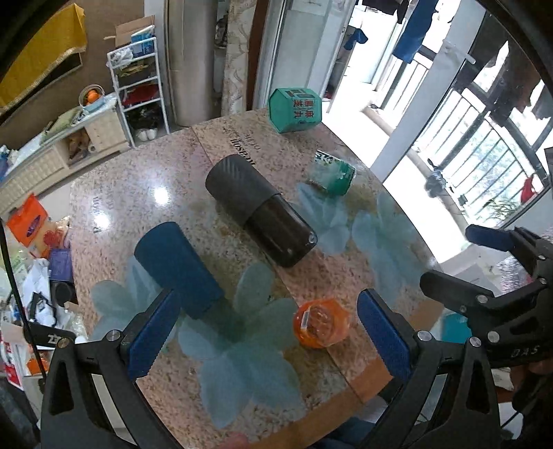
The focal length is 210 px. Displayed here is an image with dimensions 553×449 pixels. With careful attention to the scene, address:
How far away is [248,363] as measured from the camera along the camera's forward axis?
24.2 cm

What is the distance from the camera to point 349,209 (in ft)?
1.27

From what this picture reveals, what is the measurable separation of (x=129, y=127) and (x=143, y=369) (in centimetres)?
175.3

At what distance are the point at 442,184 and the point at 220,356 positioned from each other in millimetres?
2316

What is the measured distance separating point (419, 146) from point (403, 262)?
7.587 feet

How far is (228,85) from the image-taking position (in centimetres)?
124.1

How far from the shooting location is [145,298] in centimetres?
25.7

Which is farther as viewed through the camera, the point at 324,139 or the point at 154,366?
the point at 324,139

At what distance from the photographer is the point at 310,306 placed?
255 millimetres

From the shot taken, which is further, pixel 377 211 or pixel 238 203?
pixel 377 211

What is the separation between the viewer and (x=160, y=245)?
0.744 feet

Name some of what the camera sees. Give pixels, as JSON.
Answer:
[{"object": "cup", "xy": [320, 323]}]

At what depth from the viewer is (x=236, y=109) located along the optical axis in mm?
1421

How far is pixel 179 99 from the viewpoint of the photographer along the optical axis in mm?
1256

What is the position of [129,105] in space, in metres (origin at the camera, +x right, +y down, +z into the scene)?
(-1.011, -0.883, 1.060)

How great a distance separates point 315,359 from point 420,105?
76.5 centimetres

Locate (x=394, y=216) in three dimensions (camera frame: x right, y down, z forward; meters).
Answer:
(0.264, -0.030, 0.403)

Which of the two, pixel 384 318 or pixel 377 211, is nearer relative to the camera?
pixel 384 318
